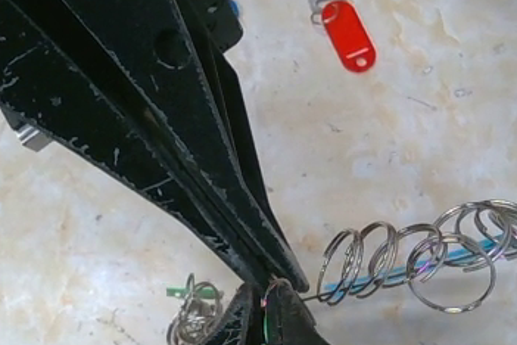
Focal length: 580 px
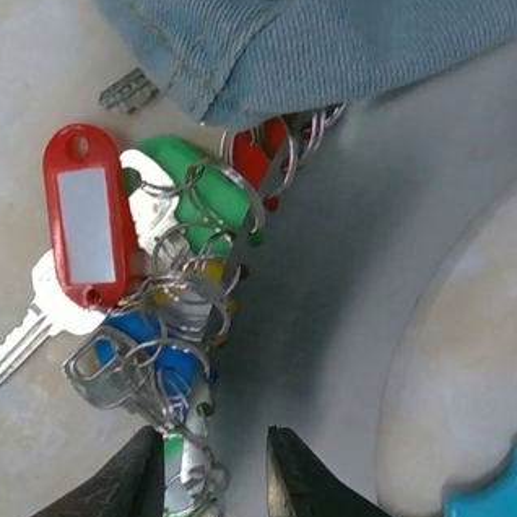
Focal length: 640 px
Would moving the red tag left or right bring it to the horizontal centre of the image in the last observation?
right

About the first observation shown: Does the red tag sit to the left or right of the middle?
right

